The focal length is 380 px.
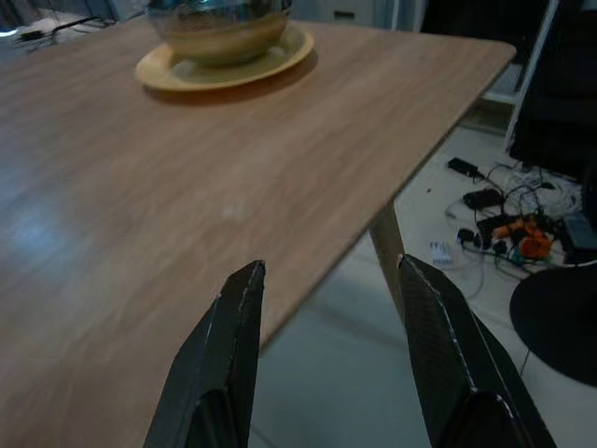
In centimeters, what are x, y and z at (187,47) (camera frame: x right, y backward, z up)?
(-12.8, -42.6, 19.7)

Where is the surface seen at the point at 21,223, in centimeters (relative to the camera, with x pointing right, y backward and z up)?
(-20.9, -28.3, 0.0)

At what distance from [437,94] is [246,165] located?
198mm

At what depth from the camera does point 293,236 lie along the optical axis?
0.793ft

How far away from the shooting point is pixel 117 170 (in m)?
0.324

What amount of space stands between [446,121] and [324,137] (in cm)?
10.5

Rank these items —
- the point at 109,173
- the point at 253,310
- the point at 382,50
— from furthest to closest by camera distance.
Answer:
the point at 382,50 → the point at 109,173 → the point at 253,310

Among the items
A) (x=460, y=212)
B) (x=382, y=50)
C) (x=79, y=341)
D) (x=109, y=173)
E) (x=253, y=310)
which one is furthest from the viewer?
(x=460, y=212)

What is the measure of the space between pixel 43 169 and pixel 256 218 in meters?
0.222

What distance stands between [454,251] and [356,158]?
2.925 ft

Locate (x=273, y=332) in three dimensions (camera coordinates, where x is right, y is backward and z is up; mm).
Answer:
(-14, -193, -55)

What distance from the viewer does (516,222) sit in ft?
3.637

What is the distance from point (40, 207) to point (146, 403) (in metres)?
0.205

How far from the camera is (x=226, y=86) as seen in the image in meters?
0.415

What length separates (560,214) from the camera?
3.759 feet

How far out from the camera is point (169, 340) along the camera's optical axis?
19.5 centimetres

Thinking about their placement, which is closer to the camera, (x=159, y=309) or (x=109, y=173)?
(x=159, y=309)

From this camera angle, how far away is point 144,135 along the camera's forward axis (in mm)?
366

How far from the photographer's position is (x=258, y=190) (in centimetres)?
28.1

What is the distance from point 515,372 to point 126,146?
1.197 ft

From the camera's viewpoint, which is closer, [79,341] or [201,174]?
[79,341]

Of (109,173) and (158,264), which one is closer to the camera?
(158,264)

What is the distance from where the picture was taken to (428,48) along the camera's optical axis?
0.454 m
